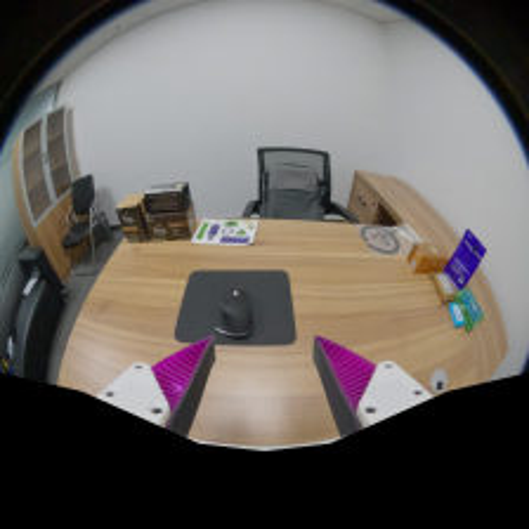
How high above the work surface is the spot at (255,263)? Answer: 0.0 in
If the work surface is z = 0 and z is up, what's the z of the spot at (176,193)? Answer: 6.4 in
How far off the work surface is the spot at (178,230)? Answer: 1.5 in
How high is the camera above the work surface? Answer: 15.2 in
